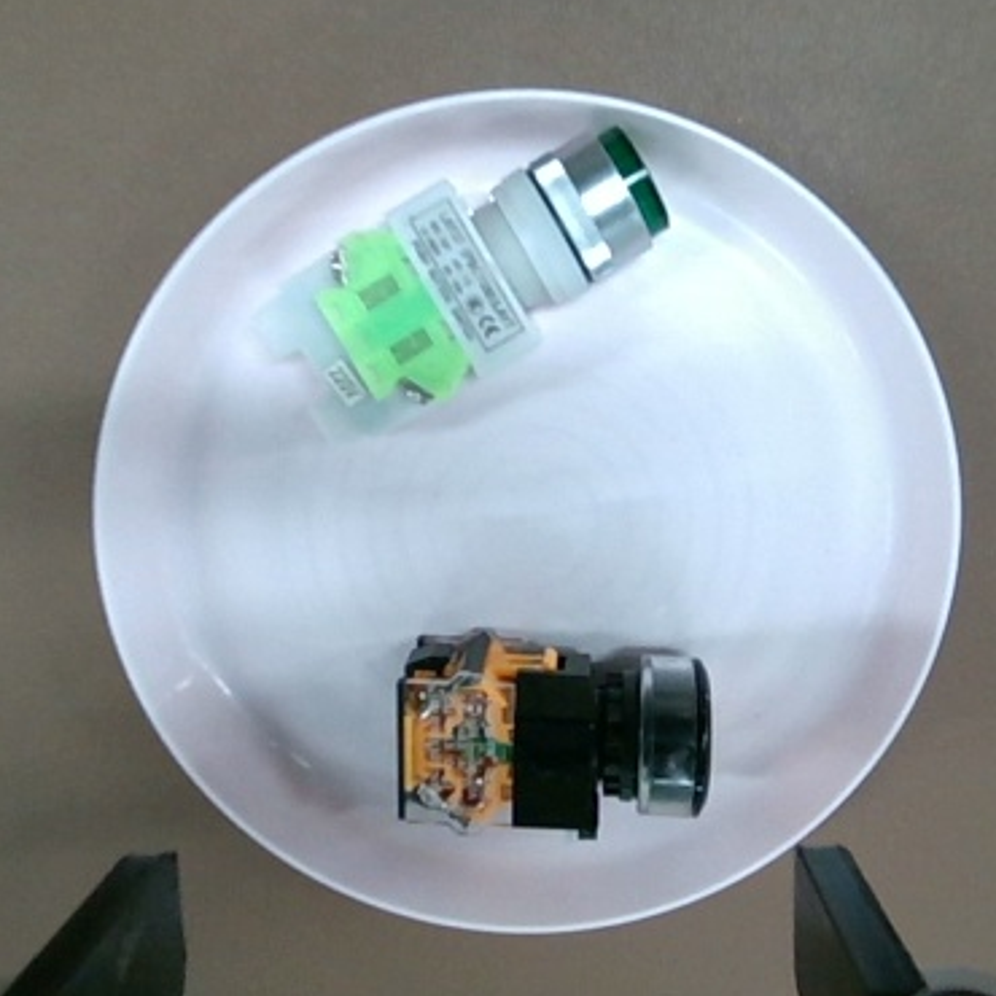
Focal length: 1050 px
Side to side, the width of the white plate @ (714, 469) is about 0.18 m.
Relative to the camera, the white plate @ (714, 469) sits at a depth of 0.24 m.
